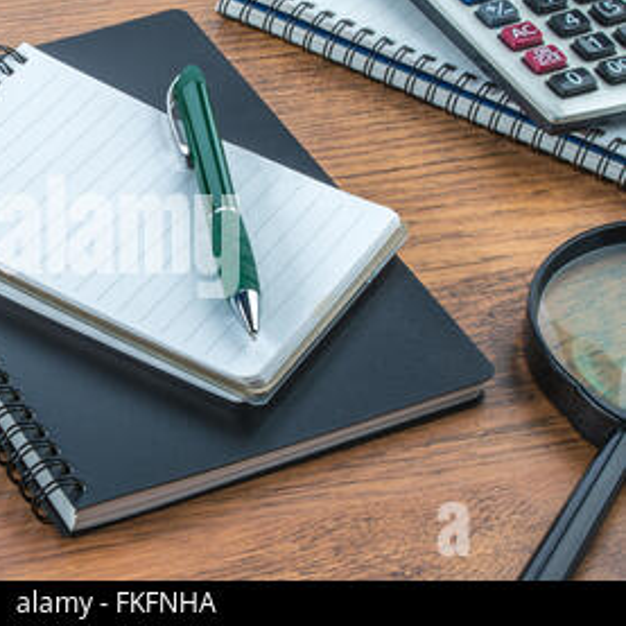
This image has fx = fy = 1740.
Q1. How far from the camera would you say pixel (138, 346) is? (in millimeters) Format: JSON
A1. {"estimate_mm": 552}

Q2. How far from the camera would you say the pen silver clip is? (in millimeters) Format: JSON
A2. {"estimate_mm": 610}

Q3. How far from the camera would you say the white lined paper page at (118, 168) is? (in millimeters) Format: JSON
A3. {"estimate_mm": 596}

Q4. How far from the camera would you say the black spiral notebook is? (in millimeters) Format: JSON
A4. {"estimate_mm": 549}

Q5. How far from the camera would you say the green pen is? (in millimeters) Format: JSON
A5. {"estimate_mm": 579}

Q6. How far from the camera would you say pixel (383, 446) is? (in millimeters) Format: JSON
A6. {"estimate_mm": 552}

